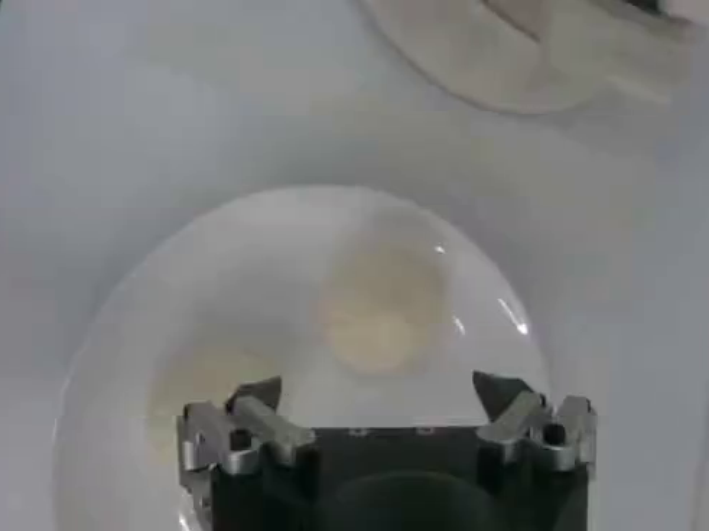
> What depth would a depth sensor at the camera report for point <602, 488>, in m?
approx. 0.365 meters
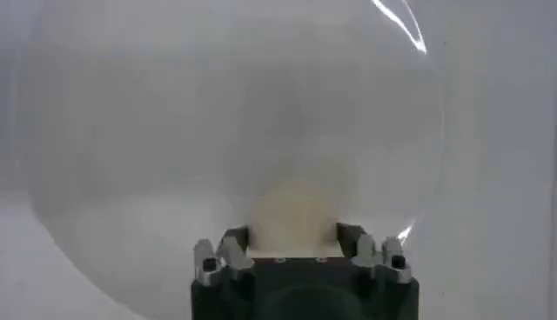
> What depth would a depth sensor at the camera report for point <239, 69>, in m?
approx. 0.217 meters
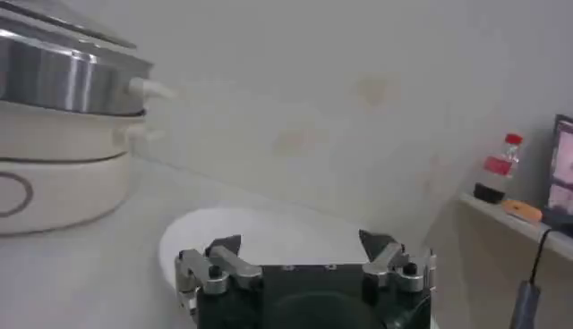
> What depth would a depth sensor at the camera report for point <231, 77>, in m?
approx. 0.659 meters
